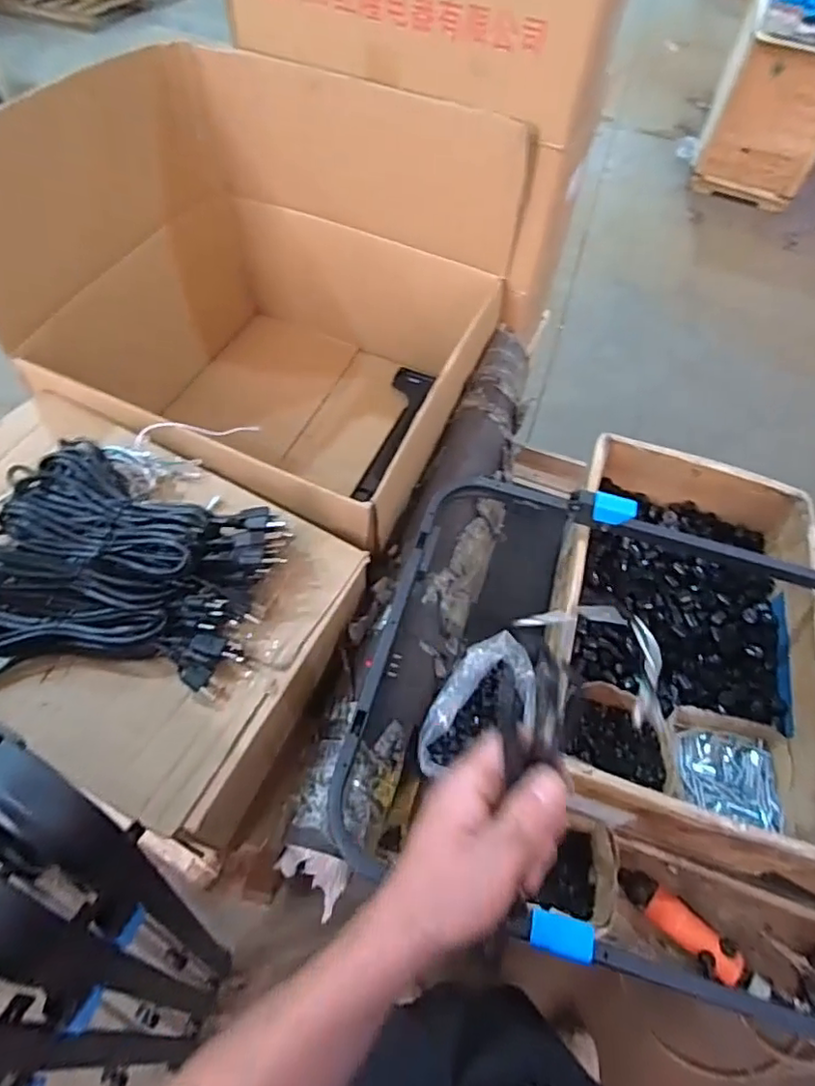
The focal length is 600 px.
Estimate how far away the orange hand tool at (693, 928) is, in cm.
74.3
